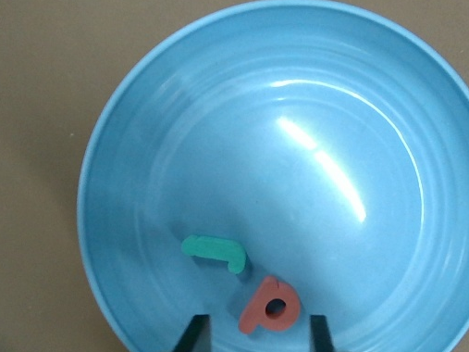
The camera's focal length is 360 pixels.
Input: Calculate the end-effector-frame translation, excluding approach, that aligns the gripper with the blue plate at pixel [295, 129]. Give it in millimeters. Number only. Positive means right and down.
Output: (+18, -96)
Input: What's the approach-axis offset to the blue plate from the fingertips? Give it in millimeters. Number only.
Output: 28
